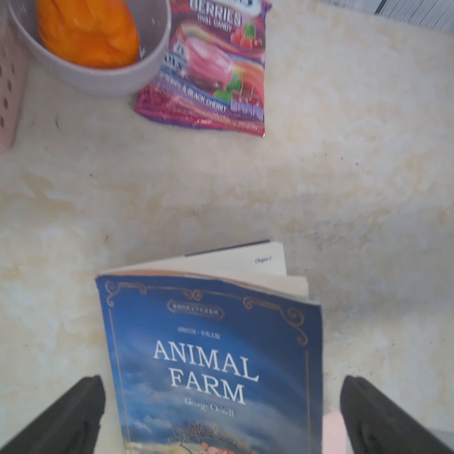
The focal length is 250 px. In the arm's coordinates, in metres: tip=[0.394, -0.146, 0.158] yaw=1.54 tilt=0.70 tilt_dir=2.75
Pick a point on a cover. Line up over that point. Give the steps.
Cover: at (213, 366)
Spot straight below the gripper: (184, 344)
Gap right in the image ≈ 0.016 m
Gap up in the image ≈ -0.013 m
Image right, in the arm's axes = (cos(yaw), sin(yaw)) = (cos(1.54), sin(1.54)) = (0.031, 1.000)
Image up, in the arm's axes = (-sin(yaw), cos(yaw)) = (-1.000, 0.031)
Move = gap right · image right + gap up · image up = 0.016 · (0.031, 1.000) + (-0.013) · (-1.000, 0.031) = (0.013, 0.016) m
New position = tip + move = (0.394, -0.146) + (0.013, 0.016) = (0.407, -0.130) m
Distance to move = √(0.013² + 0.016²) = 0.021 m
Lined up before the move (within 0.02 m)? 0.021 ≥ 0.02, so no
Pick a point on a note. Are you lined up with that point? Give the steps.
Note: at (331, 433)
Spot straight below the gripper: (184, 344)
Gap right in the image ≈ 0.169 m
Gap up in the image ≈ -0.108 m
Image right, in the arm's axes = (cos(yaw), sin(yaw)) = (cos(1.54), sin(1.54)) = (0.031, 1.000)
Image up, in the arm's axes = (-sin(yaw), cos(yaw)) = (-1.000, 0.031)
Move = gap right · image right + gap up · image up = 0.169 · (0.031, 1.000) + (-0.108) · (-1.000, 0.031) = (0.113, 0.166) m
New position = tip + move = (0.394, -0.146) + (0.113, 0.166) = (0.507, 0.020) m
Distance to move = √(0.113² + 0.166²) = 0.201 m
Lined up (within 0.02 m)? 0.201 ≥ 0.02, so no
